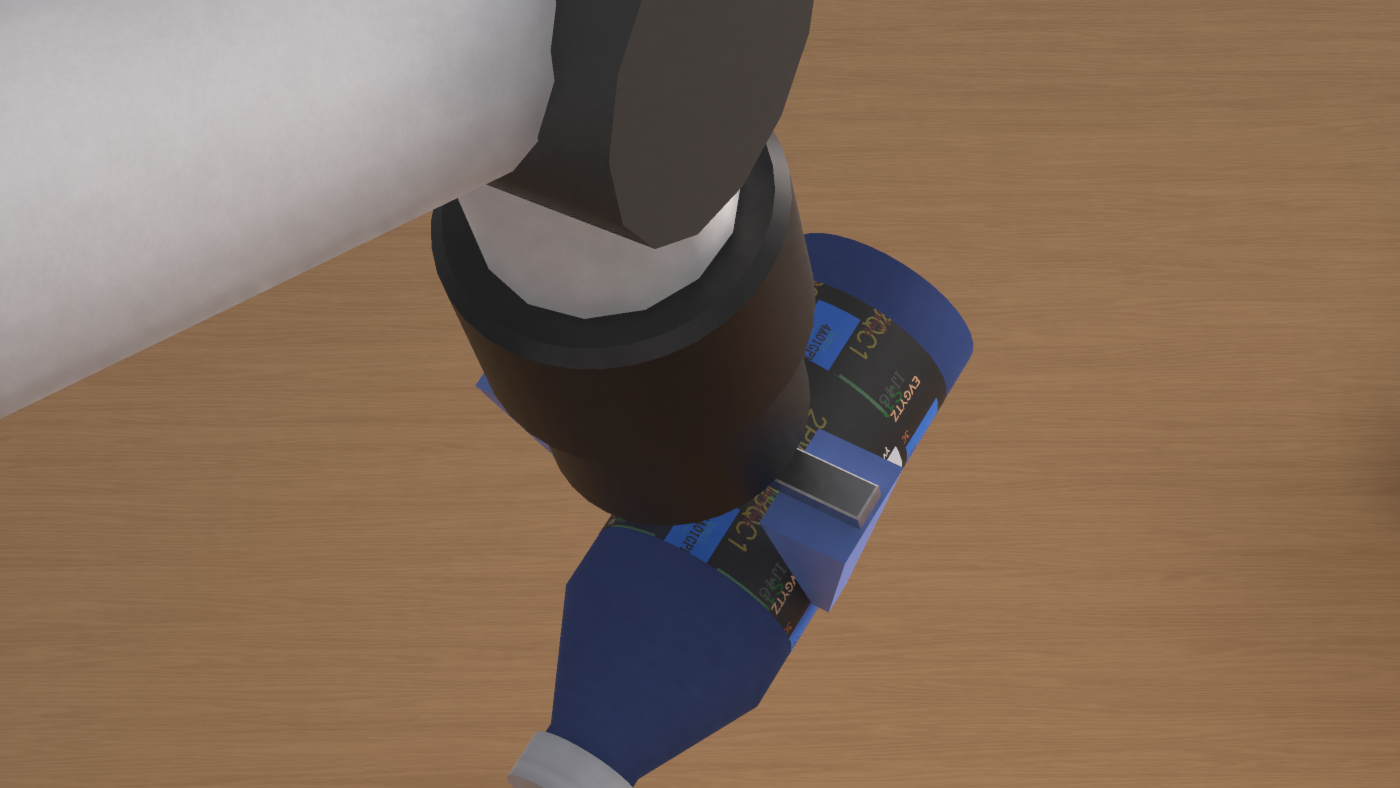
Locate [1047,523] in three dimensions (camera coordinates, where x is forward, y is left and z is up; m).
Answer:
(2.245, -0.310, -0.116)

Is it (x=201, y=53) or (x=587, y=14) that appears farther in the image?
(x=587, y=14)

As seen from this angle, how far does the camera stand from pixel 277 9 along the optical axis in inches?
14.12

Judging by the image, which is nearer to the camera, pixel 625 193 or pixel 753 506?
pixel 625 193

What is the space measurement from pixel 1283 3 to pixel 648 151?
2.55 metres

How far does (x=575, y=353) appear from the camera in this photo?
49.4cm

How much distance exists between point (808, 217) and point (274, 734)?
0.82m

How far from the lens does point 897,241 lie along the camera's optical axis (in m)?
2.54

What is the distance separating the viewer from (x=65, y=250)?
12.58 inches

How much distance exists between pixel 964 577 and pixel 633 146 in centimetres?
180.7

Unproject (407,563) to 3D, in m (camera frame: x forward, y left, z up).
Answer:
(2.210, 0.257, -0.149)

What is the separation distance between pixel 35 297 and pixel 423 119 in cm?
8.2

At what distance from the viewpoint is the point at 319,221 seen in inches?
14.49

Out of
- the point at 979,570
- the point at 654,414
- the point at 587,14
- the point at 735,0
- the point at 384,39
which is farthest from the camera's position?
the point at 979,570

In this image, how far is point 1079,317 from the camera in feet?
8.04

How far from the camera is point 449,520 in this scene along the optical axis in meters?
2.25

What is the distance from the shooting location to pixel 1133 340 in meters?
2.43
